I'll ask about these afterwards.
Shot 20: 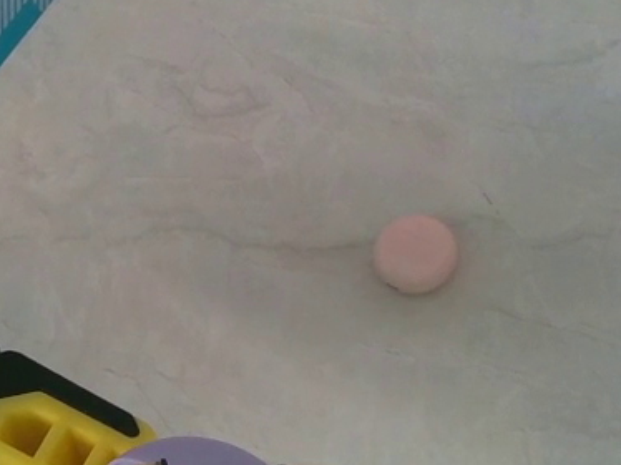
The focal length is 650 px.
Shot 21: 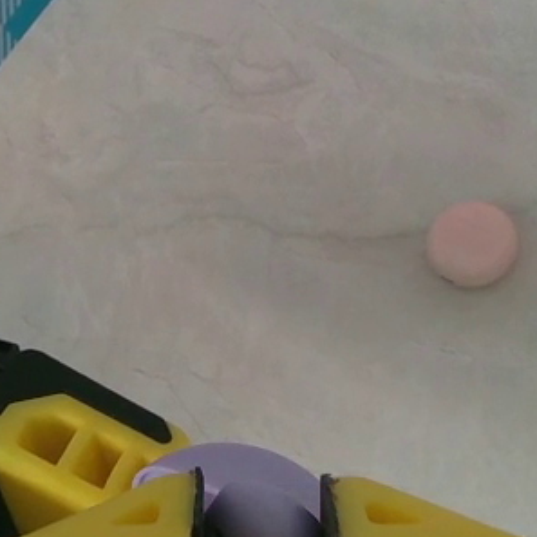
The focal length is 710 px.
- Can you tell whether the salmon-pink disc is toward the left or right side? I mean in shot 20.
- right
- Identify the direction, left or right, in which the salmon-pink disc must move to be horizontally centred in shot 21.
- left
